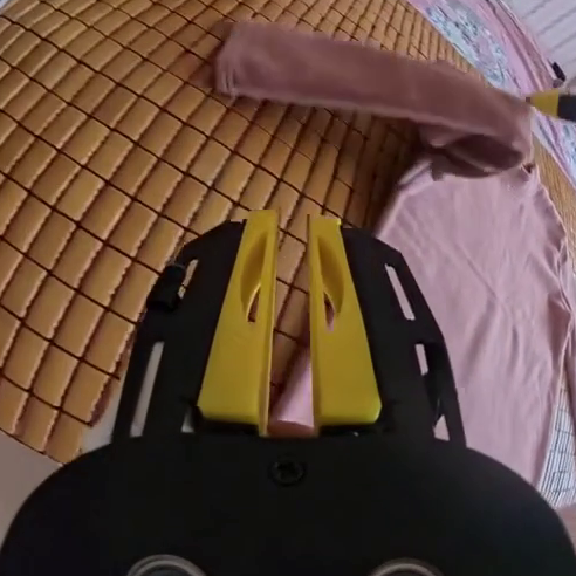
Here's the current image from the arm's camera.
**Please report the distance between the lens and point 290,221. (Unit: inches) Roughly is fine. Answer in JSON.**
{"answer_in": 14}

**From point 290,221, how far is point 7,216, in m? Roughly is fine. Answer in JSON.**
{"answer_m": 0.30}

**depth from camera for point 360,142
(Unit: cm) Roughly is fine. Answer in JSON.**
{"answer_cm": 44}

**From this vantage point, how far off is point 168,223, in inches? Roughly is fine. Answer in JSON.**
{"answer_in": 12}

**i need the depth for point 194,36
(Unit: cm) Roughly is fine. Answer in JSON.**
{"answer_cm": 34}

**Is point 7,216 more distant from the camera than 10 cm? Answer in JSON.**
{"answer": true}

